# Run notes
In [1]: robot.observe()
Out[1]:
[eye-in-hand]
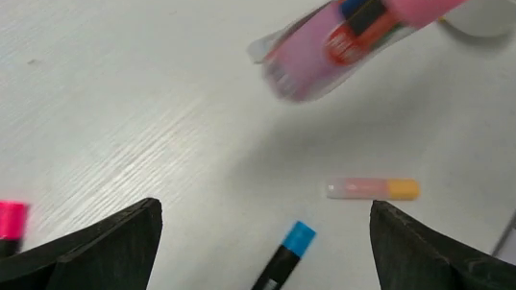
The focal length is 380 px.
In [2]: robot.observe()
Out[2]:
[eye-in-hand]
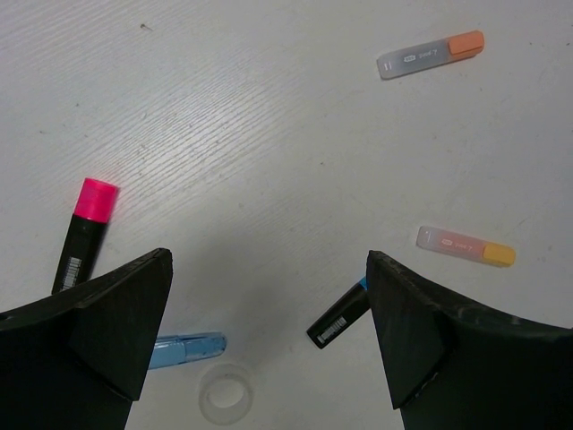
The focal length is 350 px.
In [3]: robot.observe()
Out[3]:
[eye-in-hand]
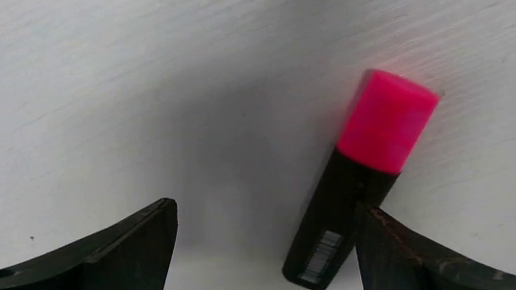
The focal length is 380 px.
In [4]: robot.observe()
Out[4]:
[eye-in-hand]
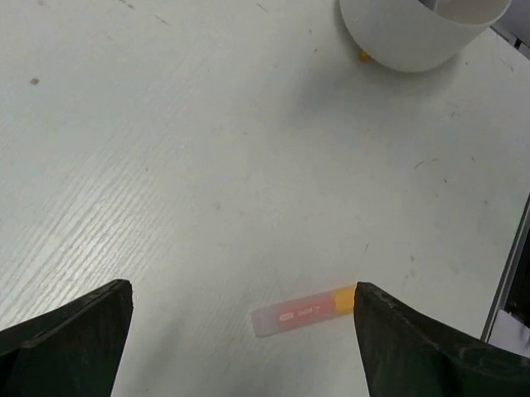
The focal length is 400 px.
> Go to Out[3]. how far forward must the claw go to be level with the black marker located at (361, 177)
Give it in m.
0.008 m
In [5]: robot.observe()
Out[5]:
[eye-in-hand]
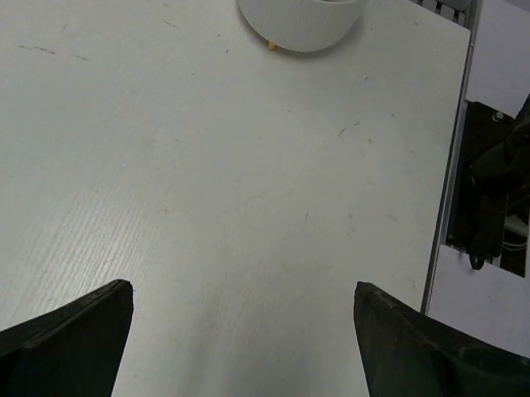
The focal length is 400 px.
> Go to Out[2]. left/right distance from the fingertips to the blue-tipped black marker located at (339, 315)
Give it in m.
right 0.064 m
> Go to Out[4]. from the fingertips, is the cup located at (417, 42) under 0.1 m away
no
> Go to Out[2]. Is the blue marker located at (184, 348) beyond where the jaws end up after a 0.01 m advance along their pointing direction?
yes
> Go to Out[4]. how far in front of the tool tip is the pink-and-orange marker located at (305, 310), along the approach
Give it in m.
0.096 m
